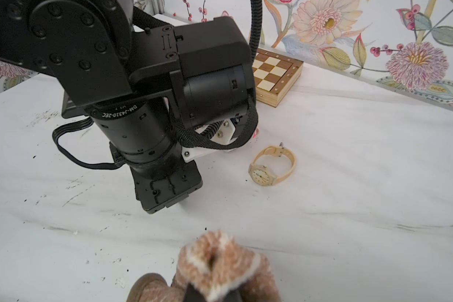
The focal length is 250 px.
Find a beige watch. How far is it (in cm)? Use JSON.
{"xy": [264, 177], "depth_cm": 34.9}
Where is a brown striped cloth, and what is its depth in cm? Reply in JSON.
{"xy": [218, 265], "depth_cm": 8.0}
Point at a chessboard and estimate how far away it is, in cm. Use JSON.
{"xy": [276, 69], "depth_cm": 49.3}
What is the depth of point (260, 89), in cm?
45.8
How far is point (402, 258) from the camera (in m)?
0.280
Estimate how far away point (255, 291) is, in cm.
8.0
